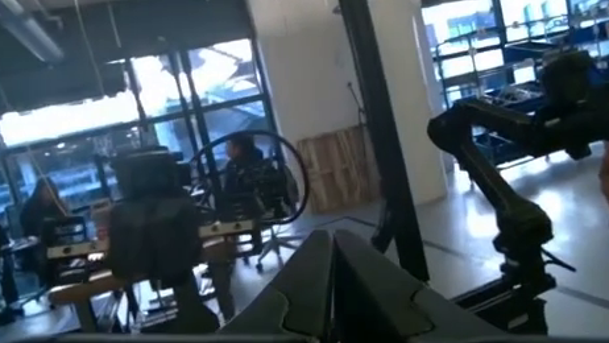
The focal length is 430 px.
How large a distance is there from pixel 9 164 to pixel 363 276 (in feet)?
15.730

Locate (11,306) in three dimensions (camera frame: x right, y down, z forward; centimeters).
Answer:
(-264.6, 122.0, 375.6)

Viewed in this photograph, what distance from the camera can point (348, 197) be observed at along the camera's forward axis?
203.92 inches

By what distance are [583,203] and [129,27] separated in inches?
180.85

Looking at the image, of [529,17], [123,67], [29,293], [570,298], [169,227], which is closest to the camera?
[169,227]

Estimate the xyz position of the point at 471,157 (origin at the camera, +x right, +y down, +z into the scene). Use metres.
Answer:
(0.303, -0.025, 0.780)

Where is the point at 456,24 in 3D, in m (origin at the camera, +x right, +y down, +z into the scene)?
(1.758, -1.698, 4.950)

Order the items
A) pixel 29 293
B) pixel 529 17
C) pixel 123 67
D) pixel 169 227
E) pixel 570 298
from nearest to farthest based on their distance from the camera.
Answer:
pixel 169 227
pixel 570 298
pixel 29 293
pixel 123 67
pixel 529 17

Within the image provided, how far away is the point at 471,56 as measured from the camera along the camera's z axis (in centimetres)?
496.0

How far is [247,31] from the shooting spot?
4.655m

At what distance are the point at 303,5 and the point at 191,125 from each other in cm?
186.9

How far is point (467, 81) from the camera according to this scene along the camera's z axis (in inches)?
195.96

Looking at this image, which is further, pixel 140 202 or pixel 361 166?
pixel 361 166

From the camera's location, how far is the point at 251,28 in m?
4.692

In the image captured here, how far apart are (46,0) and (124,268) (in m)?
4.512

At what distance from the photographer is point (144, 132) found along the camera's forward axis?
4315 mm

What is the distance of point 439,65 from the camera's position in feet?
16.306

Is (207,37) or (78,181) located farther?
(207,37)

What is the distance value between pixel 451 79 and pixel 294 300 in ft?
17.398

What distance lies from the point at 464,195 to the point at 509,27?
6.687ft

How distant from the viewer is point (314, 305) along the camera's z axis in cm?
6.6

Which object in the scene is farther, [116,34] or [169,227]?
[116,34]

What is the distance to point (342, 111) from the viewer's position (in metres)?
4.971
